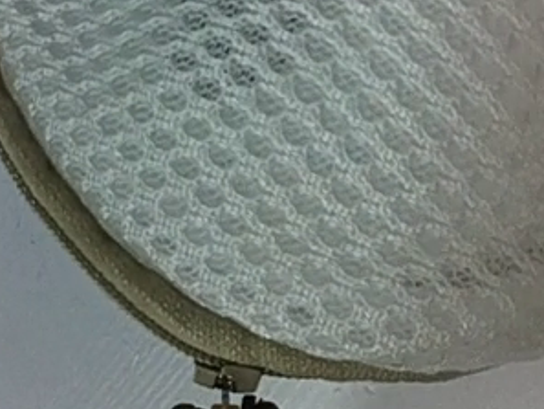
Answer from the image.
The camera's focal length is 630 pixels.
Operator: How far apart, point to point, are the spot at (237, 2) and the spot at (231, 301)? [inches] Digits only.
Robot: 1.5
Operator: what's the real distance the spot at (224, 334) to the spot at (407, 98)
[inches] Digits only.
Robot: 1.5
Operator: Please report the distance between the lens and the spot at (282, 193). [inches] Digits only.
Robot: 3.0
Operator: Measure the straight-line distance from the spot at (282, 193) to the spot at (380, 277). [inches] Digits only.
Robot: 0.6
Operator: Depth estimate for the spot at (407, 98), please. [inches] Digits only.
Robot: 2.8
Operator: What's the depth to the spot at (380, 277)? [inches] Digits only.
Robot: 2.9
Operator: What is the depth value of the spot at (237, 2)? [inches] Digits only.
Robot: 3.0
